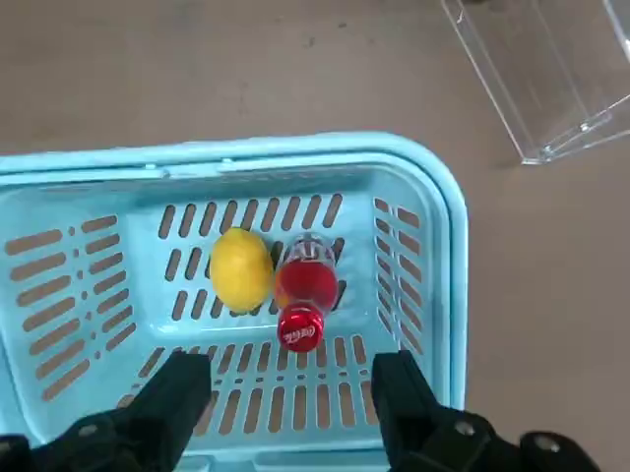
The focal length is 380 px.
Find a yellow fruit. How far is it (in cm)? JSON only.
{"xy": [241, 267], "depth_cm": 35.4}
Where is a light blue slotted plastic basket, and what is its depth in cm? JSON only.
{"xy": [110, 231], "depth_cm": 36.9}
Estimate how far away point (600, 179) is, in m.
0.394
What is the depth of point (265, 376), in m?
0.352
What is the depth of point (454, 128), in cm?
38.3
